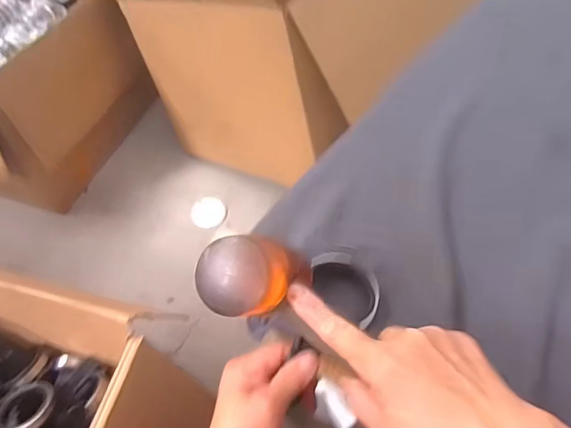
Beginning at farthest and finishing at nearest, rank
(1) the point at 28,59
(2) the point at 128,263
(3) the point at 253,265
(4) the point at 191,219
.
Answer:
(4) the point at 191,219 → (2) the point at 128,263 → (1) the point at 28,59 → (3) the point at 253,265

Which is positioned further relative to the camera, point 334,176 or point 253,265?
point 334,176

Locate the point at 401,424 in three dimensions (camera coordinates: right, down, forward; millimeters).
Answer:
(64, 115, 252)

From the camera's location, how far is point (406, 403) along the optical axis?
0.252 metres

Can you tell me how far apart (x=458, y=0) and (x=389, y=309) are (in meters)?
0.520

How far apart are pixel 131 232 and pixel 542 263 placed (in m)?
0.857

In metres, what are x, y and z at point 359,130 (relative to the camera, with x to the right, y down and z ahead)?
(0.085, -0.095, 0.525)

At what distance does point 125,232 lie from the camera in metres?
1.042

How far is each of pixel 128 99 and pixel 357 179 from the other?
0.845 metres

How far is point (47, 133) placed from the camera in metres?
0.922

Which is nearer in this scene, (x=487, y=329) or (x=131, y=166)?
(x=487, y=329)

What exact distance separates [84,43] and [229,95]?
0.308 meters

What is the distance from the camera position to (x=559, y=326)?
0.383 meters

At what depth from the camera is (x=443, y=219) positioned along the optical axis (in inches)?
17.33

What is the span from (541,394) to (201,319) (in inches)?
26.75

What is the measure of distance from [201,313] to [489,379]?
2.376 ft

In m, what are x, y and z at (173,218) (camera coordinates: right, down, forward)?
(-0.260, 0.010, 1.071)

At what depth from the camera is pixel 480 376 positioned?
0.260 metres

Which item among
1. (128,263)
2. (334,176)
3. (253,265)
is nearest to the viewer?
(253,265)

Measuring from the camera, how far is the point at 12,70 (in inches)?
32.00

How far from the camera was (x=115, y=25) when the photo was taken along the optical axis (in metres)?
0.995

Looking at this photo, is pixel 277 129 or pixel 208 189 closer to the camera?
pixel 277 129

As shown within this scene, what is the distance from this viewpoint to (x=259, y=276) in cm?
29.5
